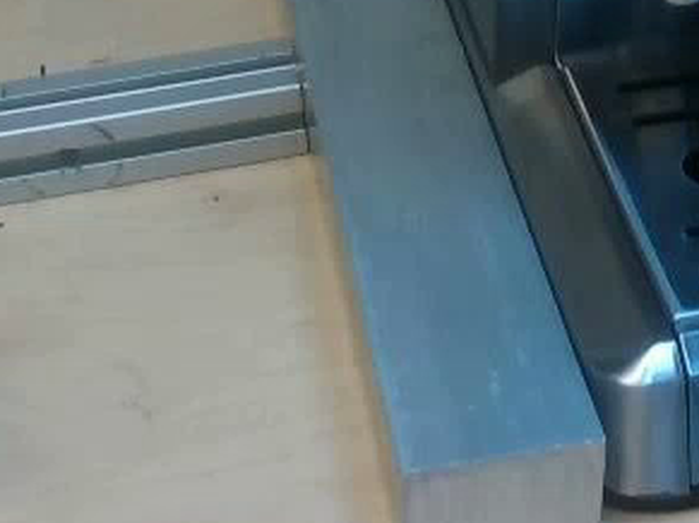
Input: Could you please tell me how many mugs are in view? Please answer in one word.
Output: Zero
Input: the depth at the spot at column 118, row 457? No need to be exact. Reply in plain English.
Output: Estimated at 42 centimetres.
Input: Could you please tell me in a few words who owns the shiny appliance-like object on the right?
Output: Sorry, the photo can't show that.
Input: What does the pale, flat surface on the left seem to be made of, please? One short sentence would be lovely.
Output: It seems to be made of light-coloured wood.
